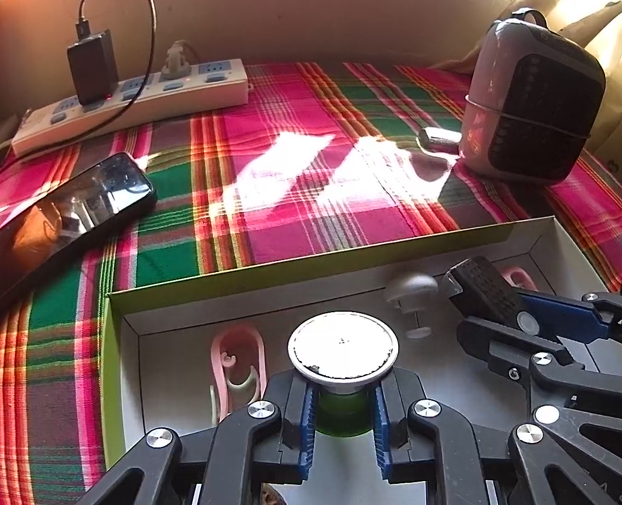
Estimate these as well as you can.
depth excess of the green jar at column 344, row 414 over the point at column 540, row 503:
6 cm.
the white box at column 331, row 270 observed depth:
14 cm.
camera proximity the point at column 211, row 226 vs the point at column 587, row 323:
The point at column 587, row 323.
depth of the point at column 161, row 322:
14 cm.
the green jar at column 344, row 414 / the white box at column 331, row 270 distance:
6 cm.
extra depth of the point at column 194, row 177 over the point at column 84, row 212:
4 cm.
